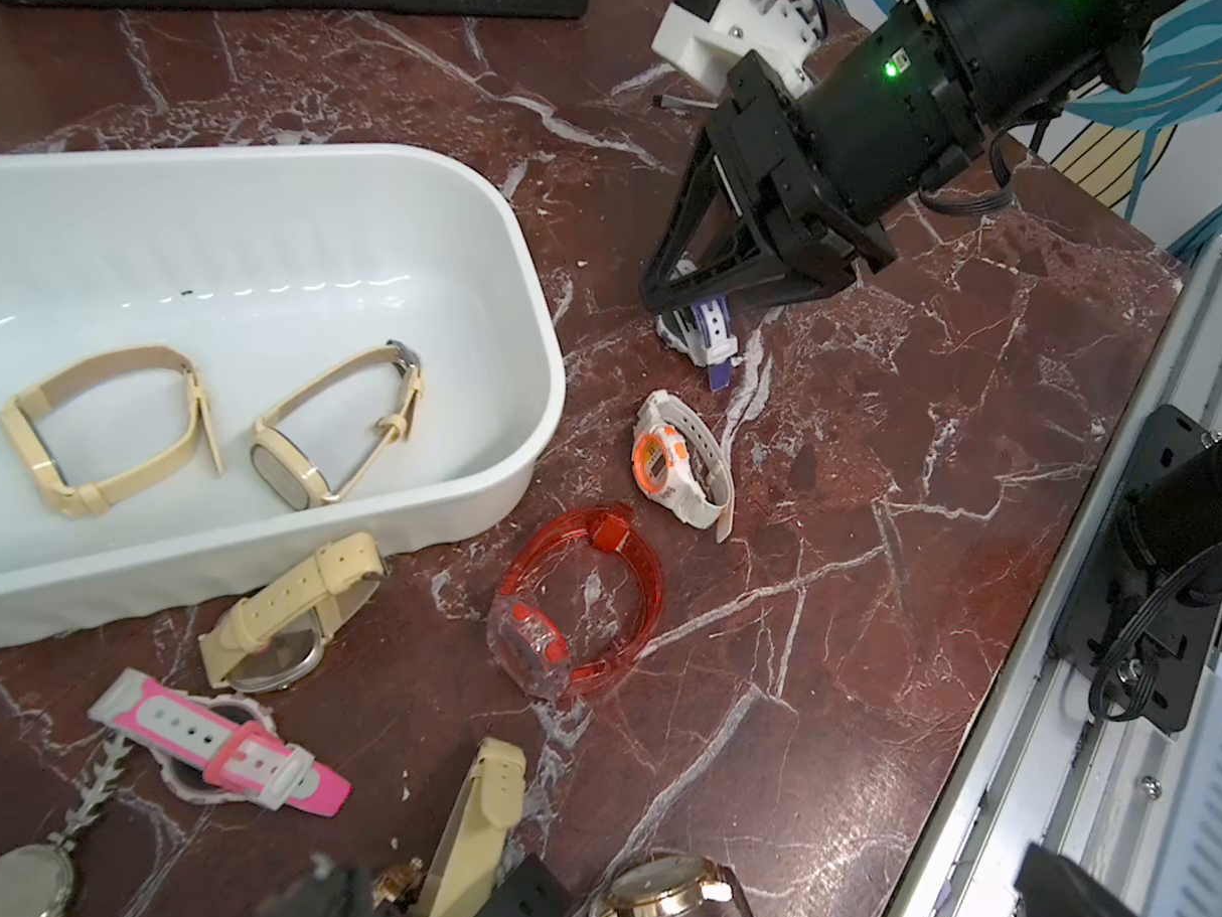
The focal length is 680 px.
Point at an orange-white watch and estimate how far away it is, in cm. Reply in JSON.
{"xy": [676, 461], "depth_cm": 30.3}
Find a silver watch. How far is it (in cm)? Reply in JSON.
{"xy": [14, 894], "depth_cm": 20.7}
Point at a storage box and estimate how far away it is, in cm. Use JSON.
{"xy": [42, 268], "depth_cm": 27.9}
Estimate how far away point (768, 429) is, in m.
0.361
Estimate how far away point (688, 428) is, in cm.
34.3
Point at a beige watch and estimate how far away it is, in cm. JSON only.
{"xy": [291, 621], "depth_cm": 23.3}
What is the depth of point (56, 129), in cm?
33.4
